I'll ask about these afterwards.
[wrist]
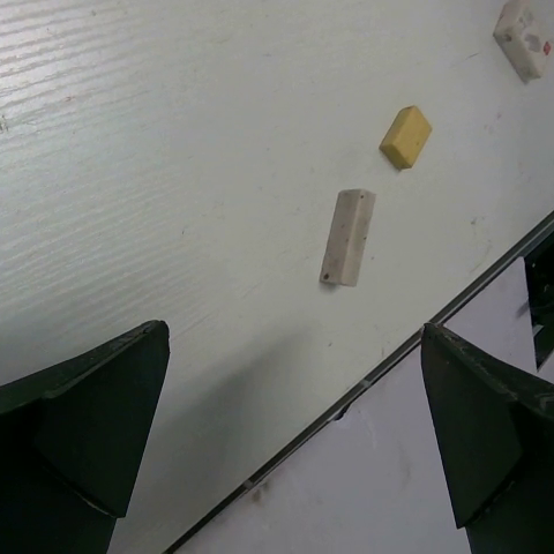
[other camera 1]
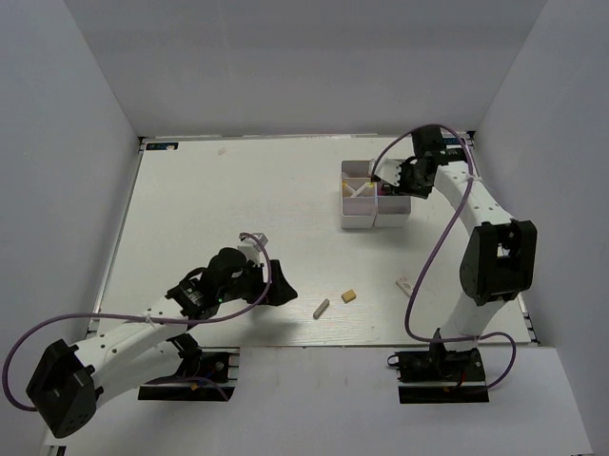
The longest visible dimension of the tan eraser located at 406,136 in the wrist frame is 3.7 centimetres.
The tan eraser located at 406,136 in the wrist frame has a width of 2.4 centimetres.
